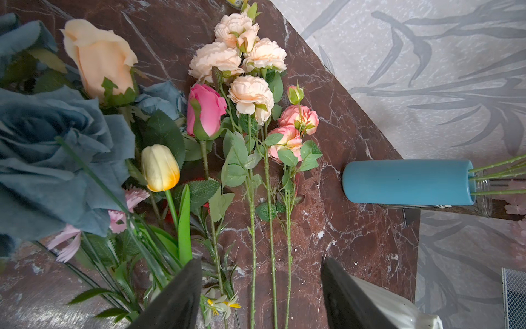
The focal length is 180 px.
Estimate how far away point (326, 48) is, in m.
0.459
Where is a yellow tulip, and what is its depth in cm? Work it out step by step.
Position in the image: (161, 174)
Edges: (153, 145), (166, 190)
Size in pixels = √((166 - 153)² + (190 - 145)²) = 47 px
True size ≈ 4.3 cm
Distance = focal length × true size / size in pixels = 180 × 4.3 / 47 = 16.5 cm
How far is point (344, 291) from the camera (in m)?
0.069
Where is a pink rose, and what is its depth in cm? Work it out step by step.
Position in the image: (212, 103)
Edges: (188, 109), (226, 112)
Size in pixels = √((226 - 188)² + (112 - 109)²) = 38 px
True size ≈ 4.2 cm
Distance = focal length × true size / size in pixels = 180 × 4.2 / 38 = 19.9 cm
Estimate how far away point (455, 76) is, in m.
0.419
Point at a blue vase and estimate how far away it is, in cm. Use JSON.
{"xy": [389, 182], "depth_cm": 37.5}
